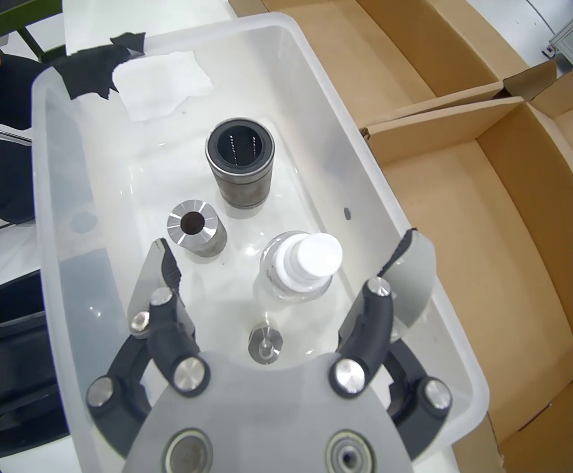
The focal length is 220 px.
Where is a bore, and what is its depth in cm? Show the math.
Location: (194, 226)
Edges: (183, 231), (201, 214)
Size in the image = √((201 − 183)² + (231 − 214)²) = 25 px
Actual size ≈ 1.9 cm
Depth = focal length × actual size ÷ size in the image = 220 × 1.9 ÷ 25 = 16.7 cm
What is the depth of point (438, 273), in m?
0.210
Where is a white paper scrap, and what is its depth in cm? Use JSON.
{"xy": [156, 92], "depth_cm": 17.9}
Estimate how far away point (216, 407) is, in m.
0.051
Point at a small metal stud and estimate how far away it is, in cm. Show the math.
Location: (265, 343)
Edges: (251, 357), (278, 331)
Size in the image = √((278 − 251)² + (357 − 331)²) = 37 px
Actual size ≈ 2.5 cm
Depth = focal length × actual size ÷ size in the image = 220 × 2.5 ÷ 37 = 14.9 cm
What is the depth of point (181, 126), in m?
0.226
